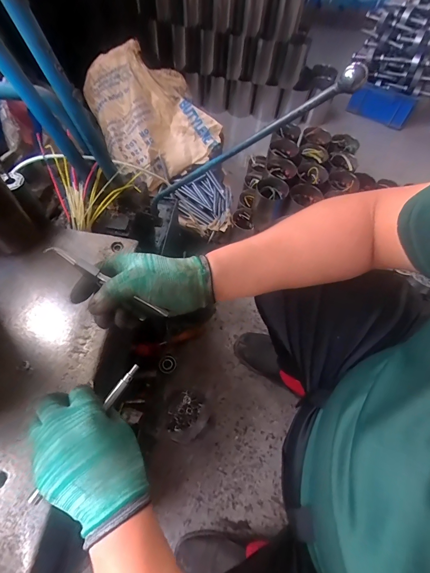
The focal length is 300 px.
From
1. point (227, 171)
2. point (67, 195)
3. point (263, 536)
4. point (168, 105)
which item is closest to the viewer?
point (67, 195)

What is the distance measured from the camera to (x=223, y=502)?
689 millimetres

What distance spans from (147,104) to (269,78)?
839mm

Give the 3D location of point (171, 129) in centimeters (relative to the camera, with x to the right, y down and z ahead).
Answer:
(-14.0, -50.5, 97.0)

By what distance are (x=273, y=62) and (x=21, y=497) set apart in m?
1.71

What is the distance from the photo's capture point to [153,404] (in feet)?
2.51

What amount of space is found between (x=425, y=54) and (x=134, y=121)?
4.282ft

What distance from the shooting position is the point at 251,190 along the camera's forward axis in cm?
101.3

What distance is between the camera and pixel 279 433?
0.77 meters

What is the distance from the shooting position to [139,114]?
913 mm

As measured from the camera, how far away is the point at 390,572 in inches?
9.28

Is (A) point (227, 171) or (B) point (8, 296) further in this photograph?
(A) point (227, 171)

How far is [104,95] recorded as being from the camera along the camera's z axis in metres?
0.91

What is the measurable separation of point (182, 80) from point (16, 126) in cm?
65.3

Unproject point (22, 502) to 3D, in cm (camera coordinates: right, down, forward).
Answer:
(-20.2, 22.6, 31.5)

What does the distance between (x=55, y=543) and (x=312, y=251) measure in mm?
492

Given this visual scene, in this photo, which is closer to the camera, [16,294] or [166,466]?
[16,294]

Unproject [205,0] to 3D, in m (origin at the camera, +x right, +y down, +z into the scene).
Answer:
(-0.035, -1.096, 1.154)

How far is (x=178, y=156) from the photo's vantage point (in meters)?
0.99

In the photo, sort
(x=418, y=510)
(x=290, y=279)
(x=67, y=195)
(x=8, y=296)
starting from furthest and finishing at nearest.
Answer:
(x=67, y=195) → (x=8, y=296) → (x=290, y=279) → (x=418, y=510)

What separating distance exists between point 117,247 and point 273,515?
68.4cm

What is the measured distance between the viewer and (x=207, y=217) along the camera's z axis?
1.03 m

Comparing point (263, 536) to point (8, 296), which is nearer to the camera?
point (8, 296)
